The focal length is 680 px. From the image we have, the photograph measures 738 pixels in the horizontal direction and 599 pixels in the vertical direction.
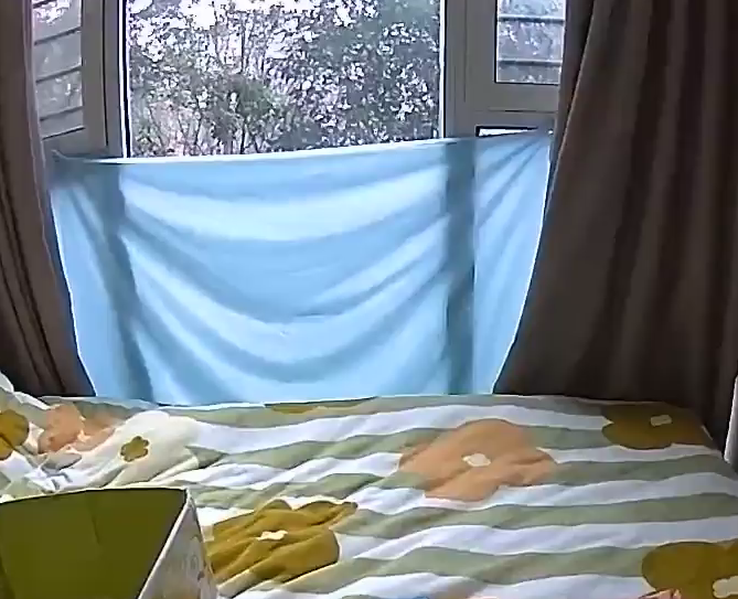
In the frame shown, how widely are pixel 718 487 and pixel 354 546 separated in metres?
0.65

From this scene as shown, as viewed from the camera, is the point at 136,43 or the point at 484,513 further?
the point at 136,43

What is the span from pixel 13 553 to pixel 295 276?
47.86 inches

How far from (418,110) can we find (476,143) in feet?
0.57

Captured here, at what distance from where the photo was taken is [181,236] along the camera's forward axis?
178.2cm

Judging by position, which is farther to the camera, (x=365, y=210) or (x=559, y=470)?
(x=365, y=210)

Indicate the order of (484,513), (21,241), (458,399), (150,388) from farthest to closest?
(150,388) > (21,241) > (458,399) > (484,513)

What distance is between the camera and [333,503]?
1142mm

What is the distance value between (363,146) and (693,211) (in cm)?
80.6

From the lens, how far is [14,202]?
5.293 feet

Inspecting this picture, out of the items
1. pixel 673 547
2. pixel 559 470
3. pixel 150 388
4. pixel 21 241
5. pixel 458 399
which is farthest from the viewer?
pixel 150 388

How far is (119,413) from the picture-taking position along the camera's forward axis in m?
1.57

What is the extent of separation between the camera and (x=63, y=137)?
1.76m

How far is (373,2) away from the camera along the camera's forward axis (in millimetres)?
1653

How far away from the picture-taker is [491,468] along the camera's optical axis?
1.21 metres

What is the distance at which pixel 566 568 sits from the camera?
0.89 meters

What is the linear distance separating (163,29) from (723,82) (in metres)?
1.38

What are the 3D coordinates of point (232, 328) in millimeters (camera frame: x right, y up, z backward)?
(-369, -65, -1820)

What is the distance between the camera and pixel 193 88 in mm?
1728

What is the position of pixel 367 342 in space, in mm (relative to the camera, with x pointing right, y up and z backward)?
(-2, -113, -1795)

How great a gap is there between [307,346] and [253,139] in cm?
57.7

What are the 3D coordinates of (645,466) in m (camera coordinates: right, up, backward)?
(0.514, -0.297, -1.157)

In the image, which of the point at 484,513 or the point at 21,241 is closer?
the point at 484,513
